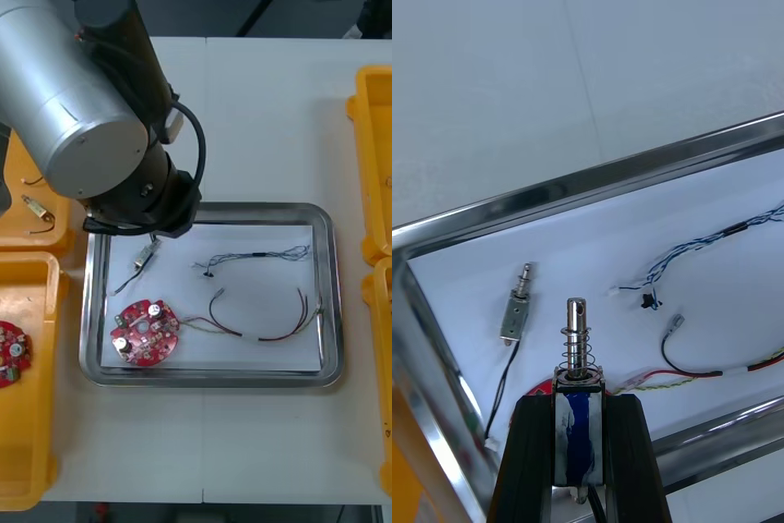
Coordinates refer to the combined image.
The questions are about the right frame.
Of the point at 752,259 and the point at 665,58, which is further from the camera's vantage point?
the point at 752,259

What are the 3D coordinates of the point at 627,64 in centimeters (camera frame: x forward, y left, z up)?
(20.0, -3.0, 11.8)

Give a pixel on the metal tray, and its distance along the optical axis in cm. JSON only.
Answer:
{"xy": [595, 184], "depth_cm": 18.3}

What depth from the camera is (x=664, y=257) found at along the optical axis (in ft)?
0.761

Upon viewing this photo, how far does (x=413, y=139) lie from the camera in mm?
190

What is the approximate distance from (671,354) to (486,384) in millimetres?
143

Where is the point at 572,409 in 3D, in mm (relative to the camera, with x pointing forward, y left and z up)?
(90, 2, -44)

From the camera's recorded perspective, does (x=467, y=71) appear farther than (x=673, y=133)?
No

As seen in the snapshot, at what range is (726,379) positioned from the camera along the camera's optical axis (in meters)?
0.269

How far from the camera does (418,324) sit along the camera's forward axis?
8.04 inches

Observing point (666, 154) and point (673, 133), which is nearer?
point (666, 154)

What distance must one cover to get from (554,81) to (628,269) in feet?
0.430

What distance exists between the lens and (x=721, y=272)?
24.3cm

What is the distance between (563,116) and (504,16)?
63 millimetres

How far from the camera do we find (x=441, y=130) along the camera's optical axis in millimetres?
191

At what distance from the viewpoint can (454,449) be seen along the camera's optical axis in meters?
0.215

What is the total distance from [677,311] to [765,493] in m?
0.236

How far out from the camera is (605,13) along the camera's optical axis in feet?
0.626
